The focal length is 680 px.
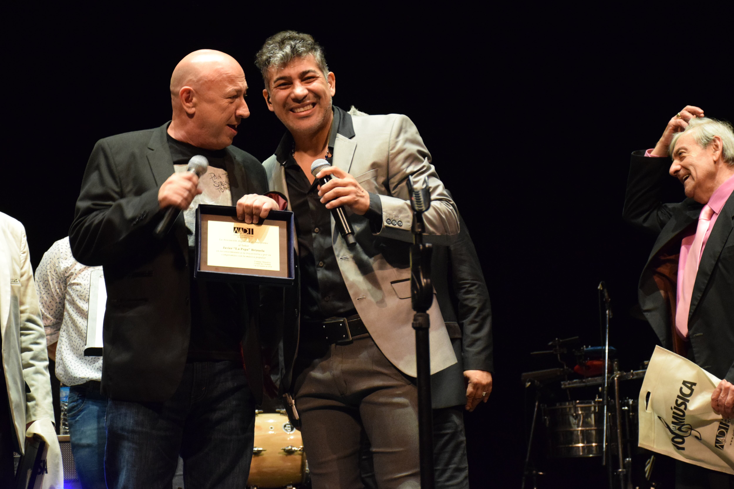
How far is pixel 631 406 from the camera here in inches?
224

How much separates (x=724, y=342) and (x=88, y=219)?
2198 millimetres

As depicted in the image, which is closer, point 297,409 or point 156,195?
point 156,195

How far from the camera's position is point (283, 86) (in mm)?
2080

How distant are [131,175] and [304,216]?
0.50 meters

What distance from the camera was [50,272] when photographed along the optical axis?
3.26 m

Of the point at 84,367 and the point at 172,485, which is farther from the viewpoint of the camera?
the point at 84,367

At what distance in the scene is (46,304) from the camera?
3297 mm

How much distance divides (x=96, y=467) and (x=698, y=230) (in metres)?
2.74

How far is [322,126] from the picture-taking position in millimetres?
2102

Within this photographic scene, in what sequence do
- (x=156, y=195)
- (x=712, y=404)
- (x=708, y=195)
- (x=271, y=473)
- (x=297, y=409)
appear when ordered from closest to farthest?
1. (x=156, y=195)
2. (x=297, y=409)
3. (x=712, y=404)
4. (x=708, y=195)
5. (x=271, y=473)

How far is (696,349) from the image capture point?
2.58 metres

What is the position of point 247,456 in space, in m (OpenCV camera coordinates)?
(-0.32, 0.57, 1.83)

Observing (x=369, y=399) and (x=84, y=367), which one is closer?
(x=369, y=399)

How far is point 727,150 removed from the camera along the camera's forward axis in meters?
2.84

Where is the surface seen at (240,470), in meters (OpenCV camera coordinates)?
(-0.33, 0.60, 1.81)

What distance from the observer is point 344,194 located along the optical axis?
1729 mm

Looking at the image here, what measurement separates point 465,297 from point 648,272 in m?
0.79

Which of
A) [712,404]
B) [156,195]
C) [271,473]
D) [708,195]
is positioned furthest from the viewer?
[271,473]

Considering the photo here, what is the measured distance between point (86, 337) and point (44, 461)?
0.96 m

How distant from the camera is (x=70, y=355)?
311 centimetres

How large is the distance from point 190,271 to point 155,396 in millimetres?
326

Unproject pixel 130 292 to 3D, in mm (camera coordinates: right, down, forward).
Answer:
(-598, 123, 1727)
